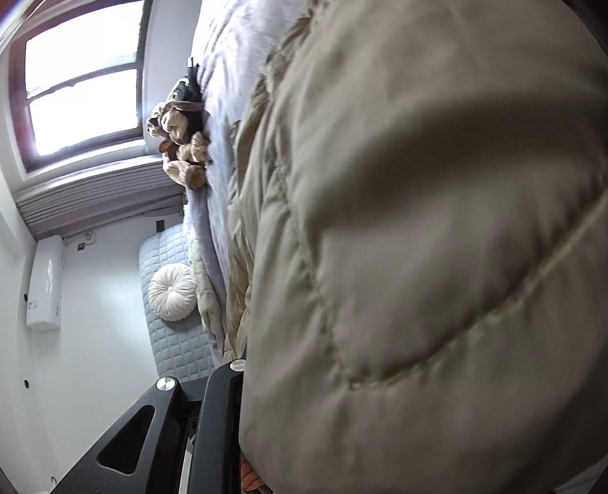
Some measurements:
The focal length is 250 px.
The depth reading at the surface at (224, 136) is 60 cm.
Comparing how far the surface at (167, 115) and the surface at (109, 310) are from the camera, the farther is the surface at (109, 310).
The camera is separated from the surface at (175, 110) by 76 cm.
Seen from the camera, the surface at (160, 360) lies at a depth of 125 cm.
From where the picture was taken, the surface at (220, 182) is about 72 cm away.
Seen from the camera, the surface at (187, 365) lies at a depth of 124 cm.
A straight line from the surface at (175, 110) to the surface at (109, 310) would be 166 cm long.
